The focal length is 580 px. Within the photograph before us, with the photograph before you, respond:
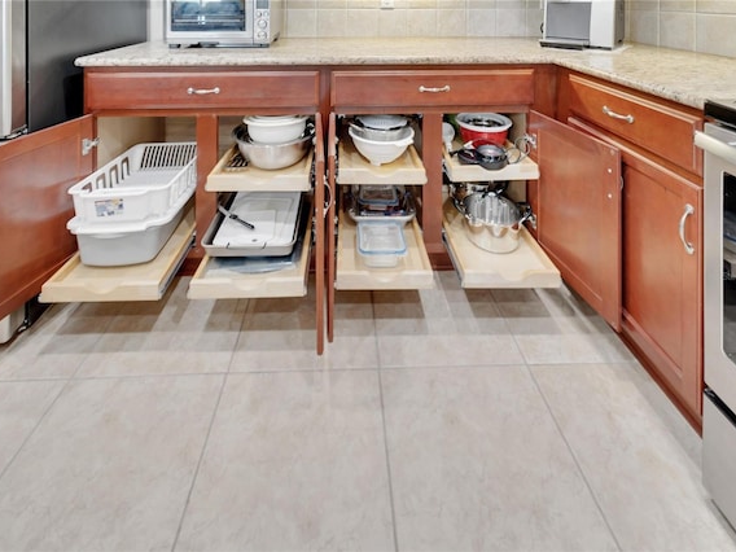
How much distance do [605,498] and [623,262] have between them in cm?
69

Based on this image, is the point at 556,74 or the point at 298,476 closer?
the point at 298,476

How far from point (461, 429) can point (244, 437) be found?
551mm

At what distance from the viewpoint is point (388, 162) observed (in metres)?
2.05

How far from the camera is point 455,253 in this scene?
209 cm

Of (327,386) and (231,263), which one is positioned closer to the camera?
(327,386)

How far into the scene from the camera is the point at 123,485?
50.4 inches

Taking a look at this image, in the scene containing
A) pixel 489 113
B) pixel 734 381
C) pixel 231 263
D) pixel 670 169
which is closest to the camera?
pixel 734 381

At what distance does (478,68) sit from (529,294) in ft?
2.81

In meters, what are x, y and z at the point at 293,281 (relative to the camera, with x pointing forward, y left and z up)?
(1.84, 0.24, -0.02)

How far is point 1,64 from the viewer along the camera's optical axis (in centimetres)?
168

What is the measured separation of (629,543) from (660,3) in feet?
6.80

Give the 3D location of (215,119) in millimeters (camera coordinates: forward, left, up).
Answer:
(2108, 556, 570)

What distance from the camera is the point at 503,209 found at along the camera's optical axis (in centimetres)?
234

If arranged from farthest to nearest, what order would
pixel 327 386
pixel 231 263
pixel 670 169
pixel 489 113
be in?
pixel 489 113 → pixel 231 263 → pixel 327 386 → pixel 670 169

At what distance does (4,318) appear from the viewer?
1.70 m

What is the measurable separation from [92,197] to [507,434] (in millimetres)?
1433

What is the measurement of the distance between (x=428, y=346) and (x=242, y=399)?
623mm

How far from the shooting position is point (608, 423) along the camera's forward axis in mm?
1513

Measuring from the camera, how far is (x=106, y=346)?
1862 millimetres

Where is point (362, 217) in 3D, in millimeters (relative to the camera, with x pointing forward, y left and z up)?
(2229, 23, 226)

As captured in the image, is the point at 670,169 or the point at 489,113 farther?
the point at 489,113

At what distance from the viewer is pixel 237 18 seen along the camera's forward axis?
2.12m
